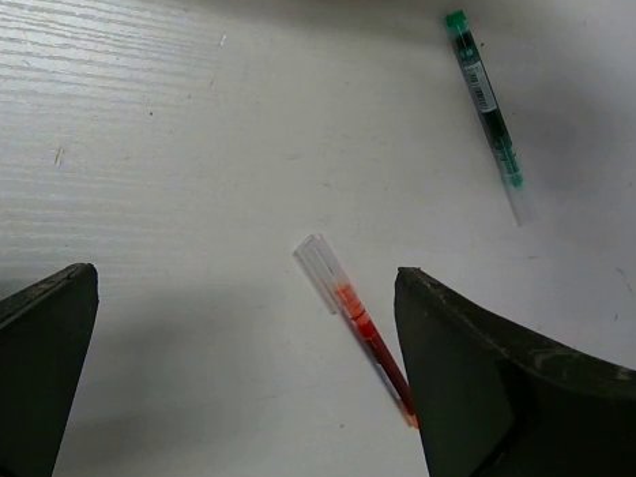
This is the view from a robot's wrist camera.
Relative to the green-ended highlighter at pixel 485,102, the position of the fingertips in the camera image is lower.
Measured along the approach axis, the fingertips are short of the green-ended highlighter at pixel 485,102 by 16.1cm.
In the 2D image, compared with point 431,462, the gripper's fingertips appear higher.
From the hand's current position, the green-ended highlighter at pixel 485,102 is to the right.
